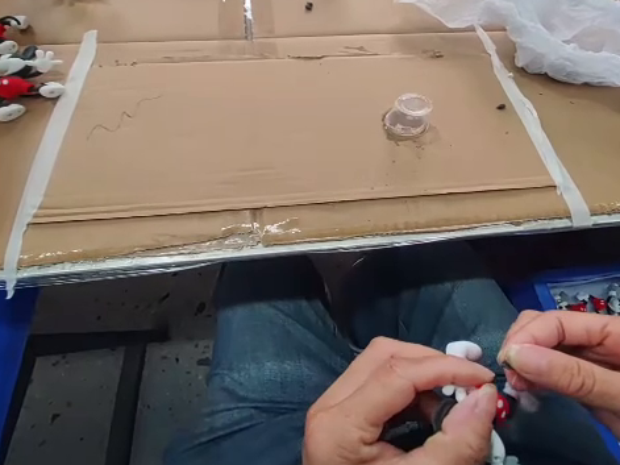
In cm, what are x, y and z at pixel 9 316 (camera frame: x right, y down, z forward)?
(-28.5, 9.5, 46.3)

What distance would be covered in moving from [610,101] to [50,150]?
1.548ft

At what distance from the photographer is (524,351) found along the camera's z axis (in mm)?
209

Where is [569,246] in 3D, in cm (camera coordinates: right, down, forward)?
(57.5, 3.6, 92.4)

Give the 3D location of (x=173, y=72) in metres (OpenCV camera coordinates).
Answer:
(-0.120, -0.181, 0.327)

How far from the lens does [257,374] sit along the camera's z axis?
467 mm

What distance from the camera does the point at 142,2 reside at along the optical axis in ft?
1.164

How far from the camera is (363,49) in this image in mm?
335

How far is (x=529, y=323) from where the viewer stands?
0.742 feet

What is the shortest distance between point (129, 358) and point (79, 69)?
0.707 meters

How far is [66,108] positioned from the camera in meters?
0.319

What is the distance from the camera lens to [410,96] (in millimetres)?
276

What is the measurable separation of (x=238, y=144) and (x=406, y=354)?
0.685ft

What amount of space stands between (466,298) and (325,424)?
335 mm

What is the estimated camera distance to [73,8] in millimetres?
353

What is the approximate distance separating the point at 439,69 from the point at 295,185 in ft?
0.644

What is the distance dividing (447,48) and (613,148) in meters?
0.185

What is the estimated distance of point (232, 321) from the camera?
1.675 feet
